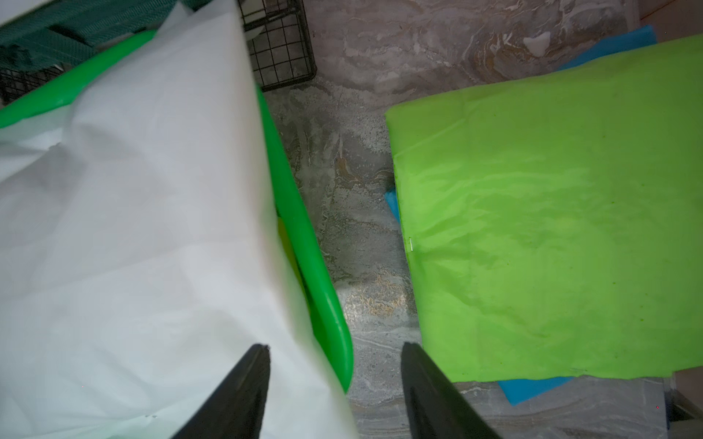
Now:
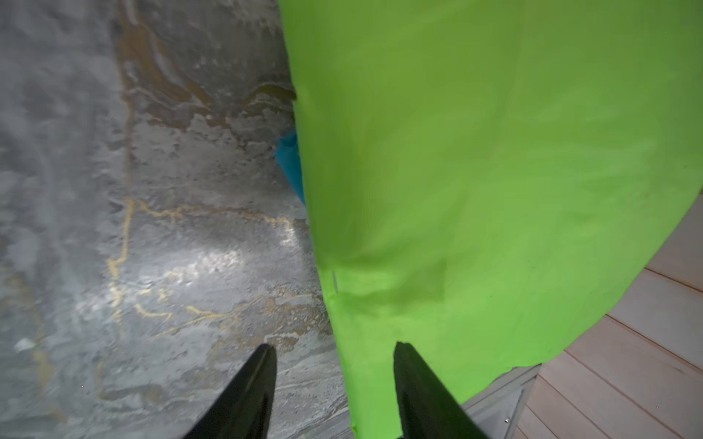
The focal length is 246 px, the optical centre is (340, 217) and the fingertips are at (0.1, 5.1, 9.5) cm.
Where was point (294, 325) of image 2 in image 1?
[392, 297]
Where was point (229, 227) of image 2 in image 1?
[362, 231]
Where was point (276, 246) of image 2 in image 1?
[383, 243]
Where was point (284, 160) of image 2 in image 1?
[388, 199]
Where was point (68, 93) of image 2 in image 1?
[320, 180]
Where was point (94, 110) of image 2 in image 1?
[325, 184]
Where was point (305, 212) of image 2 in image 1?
[397, 225]
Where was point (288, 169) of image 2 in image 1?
[390, 204]
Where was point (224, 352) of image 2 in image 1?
[353, 303]
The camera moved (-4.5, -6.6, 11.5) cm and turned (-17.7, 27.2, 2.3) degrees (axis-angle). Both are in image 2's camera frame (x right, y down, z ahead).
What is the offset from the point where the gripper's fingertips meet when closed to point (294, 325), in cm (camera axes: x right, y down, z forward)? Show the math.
Same point in image 1: (392, 297)
Lens distortion: small
Corrected for the turn = (392, 297) rotated by (17.7, -27.2, -2.3) degrees = (274, 218)
Disparity in y = 218 − 325 = -107 px
Pixels from centre = 218 − 217 = 1 px
Depth = (focal length × move down − pixels from centre × move ahead) ÷ disparity = (246 × (-6.6) − 1 × 11.5) ÷ (-107) = (-1623.6 − 11.5) ÷ (-107) = -1635.1 ÷ (-107) = 15.3 cm
Right of the camera ≈ -2.8 cm
Down from the camera ≈ 6.3 cm
Offset = (right, down, depth) − fingertips = (-2.8, 6.3, 15.3) − (0.1, 5.1, 9.5) = (-2.9, 1.2, 5.8) cm
Is that point where the fingertips would close? no
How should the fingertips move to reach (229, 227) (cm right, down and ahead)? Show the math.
Same point in image 1: (362, 231)
Lens distortion: small
Corrected for the turn = (362, 231) rotated by (17.7, -27.2, -2.3) degrees = (237, 152)
Disparity in y = 152 − 227 = -75 px
Pixels from centre = 152 − 217 = -65 px
Depth = (focal length × move down − pixels from centre × move ahead) ÷ disparity = (246 × (-6.6) − (-65) × 11.5) ÷ (-75) = (-1623.6 − (-747.5)) ÷ (-75) = -876.1 ÷ (-75) = 11.7 cm
Right of the camera = (x − centre x) × depth ÷ focal length = (229 − 340) × 11.7 ÷ 246 = -5.3 cm
Down from the camera = (y − centre y) × depth ÷ focal length = (227 − 217) × 11.7 ÷ 246 = 0.5 cm
Offset = (right, down, depth) − fingertips = (-5.3, 0.5, 11.7) − (0.1, 5.1, 9.5) = (-5.4, -4.6, 2.2) cm
Is that point where the fingertips would close? no
